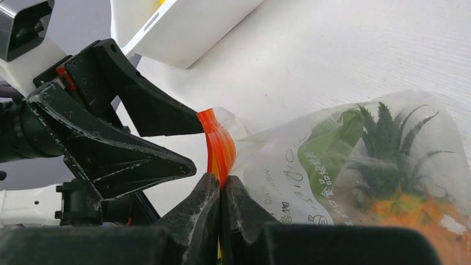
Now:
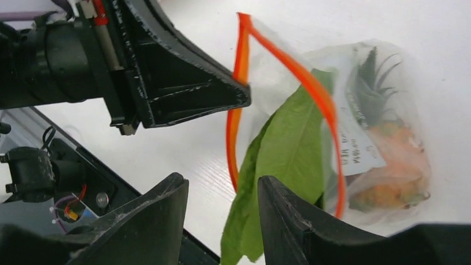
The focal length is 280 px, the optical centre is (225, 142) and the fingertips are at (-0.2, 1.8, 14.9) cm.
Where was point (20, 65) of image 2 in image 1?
[4, 129]
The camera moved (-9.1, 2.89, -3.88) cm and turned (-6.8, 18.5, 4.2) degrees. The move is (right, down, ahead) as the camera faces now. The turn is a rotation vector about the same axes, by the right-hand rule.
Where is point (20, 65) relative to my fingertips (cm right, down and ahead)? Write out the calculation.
In image 1: (4, 129)
Lens distortion: small
Without the rotation = (4, 129) rotated by (6.8, -18.5, -4.2) degrees = (-209, 110)
Disparity in x = -209 − 20 = -229 px
Pixels from centre = -209 − 225 = -434 px
Depth = (focal length × move right − pixels from centre × move ahead) / disparity = (280 × (-9.1) − (-434) × (-3.88)) / (-229) = (-2548 − 1683.92) / (-229) = -4231.92 / (-229) = 18.5 cm
Right of the camera ≈ -13.8 cm
Down from the camera ≈ -5.2 cm
From the fingertips = (right, down, depth) − fingertips = (-13.8, -5.2, 18.5) − (-0.2, 1.8, 14.9) = (-13.6, -7.0, 3.6) cm
Between the fingers? no
